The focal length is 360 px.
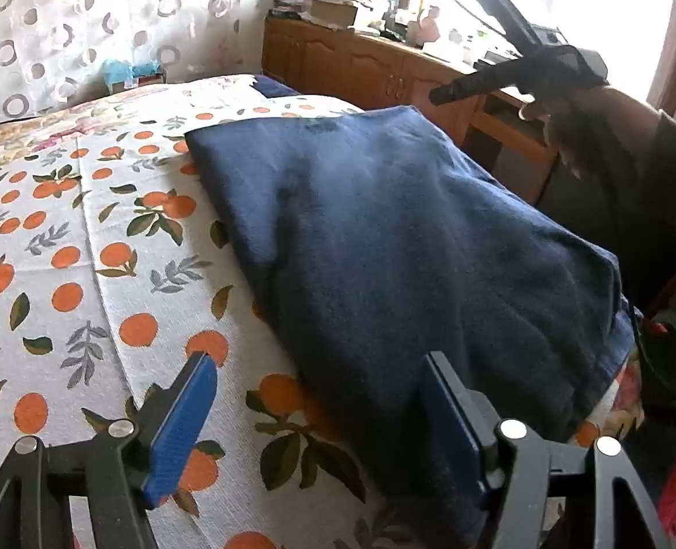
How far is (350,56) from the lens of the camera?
59.80 inches

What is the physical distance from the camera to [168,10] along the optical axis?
4.522 feet

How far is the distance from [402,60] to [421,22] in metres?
0.33

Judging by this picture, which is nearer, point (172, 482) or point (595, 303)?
point (172, 482)

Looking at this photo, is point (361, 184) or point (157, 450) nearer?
point (157, 450)

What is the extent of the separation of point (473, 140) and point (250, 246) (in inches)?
54.15

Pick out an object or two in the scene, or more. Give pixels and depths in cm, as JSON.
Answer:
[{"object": "folded navy garment", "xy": [401, 241], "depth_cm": 20.5}, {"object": "orange-print sheet", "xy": [38, 287], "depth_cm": 15.9}]

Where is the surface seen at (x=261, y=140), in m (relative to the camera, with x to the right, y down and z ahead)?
(-0.063, -0.113, 0.282)

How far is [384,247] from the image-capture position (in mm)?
201

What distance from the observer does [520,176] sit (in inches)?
49.70

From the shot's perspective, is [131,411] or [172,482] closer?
[172,482]

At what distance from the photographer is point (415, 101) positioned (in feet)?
4.59

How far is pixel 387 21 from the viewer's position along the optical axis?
5.051 ft

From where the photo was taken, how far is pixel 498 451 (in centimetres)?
7.4

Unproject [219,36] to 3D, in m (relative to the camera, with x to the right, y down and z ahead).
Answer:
(-0.675, -1.404, 1.677)

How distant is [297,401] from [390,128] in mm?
267

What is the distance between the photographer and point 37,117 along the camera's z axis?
865mm

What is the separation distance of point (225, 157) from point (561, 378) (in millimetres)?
276
